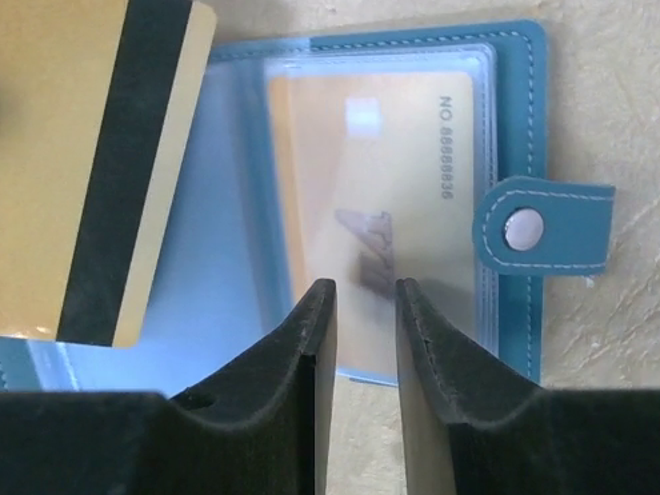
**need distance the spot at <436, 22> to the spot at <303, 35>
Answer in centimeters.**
approx. 3.5 cm

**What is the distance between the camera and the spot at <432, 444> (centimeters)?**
approx. 6.8 cm

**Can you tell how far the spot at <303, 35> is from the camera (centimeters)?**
approx. 15.1 cm

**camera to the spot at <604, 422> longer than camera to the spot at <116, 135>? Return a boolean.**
false

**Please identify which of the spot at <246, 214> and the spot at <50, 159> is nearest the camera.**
the spot at <50, 159>

